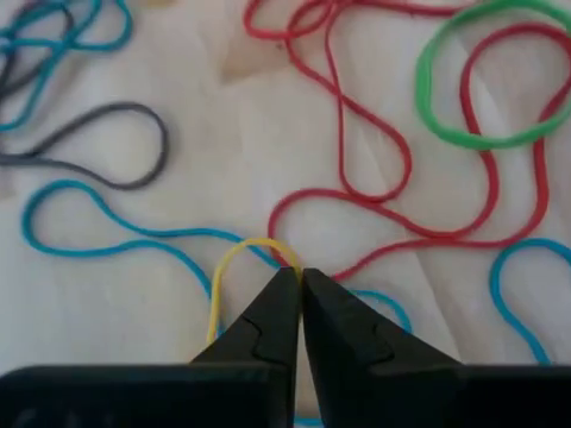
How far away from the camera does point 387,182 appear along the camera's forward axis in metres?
0.134

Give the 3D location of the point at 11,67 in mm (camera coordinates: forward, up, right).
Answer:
(153, 61, -114)

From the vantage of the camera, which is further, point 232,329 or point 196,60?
point 196,60

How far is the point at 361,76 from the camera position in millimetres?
143

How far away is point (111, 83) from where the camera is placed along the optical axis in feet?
0.487

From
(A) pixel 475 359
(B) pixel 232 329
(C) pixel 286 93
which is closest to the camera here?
(B) pixel 232 329

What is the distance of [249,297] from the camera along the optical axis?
12.8 cm

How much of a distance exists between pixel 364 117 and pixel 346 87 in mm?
13

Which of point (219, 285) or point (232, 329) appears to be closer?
point (232, 329)

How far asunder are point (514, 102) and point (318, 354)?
4.45 inches

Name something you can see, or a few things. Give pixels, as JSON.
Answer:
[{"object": "yellow rubber band", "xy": [237, 268]}]

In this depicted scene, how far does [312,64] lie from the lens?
5.70 inches

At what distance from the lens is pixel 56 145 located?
0.144 meters

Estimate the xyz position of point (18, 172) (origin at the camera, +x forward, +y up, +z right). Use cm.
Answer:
(14.2, 1.6, -10.3)

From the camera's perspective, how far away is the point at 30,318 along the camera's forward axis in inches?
5.11

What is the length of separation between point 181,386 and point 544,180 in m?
0.137

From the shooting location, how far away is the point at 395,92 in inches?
5.54

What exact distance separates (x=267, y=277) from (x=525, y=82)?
0.370ft
